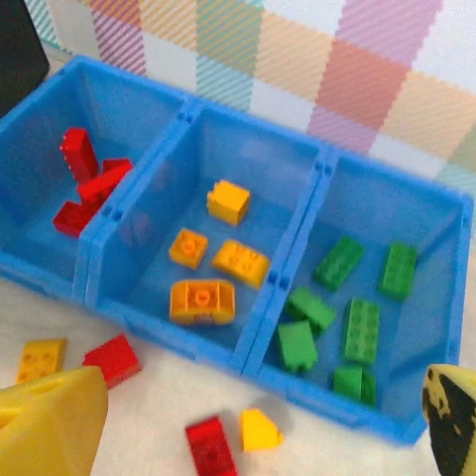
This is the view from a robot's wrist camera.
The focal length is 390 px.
Up or down in the image: which way must the yellow square brick near column 43, row 356 move to reach the blue bin near column 369, row 202?
A. up B. down
=> A
Toward the yellow square brick near column 43, row 356: must the blue bin near column 369, row 202 shift left or right in the frame?
A. left B. right
=> A
